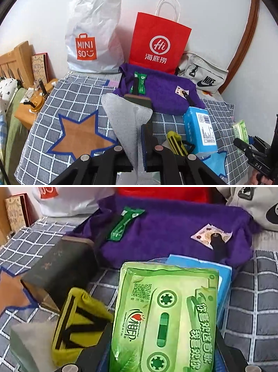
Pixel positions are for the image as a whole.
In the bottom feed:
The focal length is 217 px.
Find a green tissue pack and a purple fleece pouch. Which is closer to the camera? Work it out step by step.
Green tissue pack: pixel (165, 333), depth ≈ 9.7 cm
Purple fleece pouch: pixel (175, 234), depth ≈ 43.1 cm
Comparison: 9.7 < 43.1
Answer: green tissue pack
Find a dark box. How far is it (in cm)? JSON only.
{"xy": [61, 266], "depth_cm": 30.4}
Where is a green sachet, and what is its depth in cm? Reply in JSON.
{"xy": [121, 224], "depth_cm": 46.8}
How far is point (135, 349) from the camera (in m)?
0.095
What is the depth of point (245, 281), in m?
0.326
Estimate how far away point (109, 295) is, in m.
0.335
